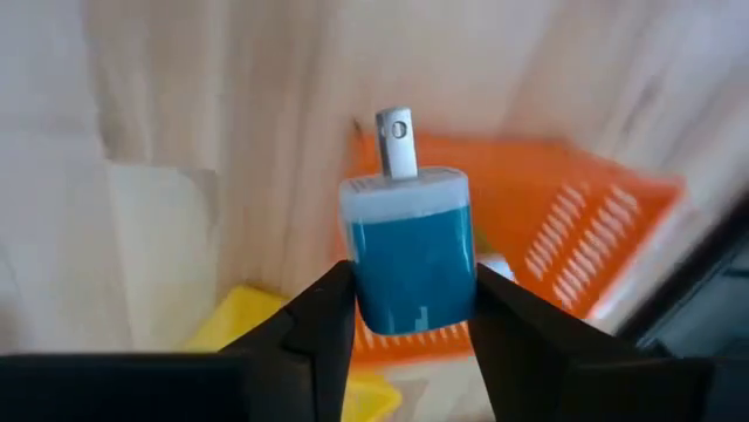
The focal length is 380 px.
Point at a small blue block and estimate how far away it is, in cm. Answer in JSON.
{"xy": [409, 253], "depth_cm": 8.4}
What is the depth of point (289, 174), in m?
0.180
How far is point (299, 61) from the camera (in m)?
0.152
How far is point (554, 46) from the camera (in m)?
0.174
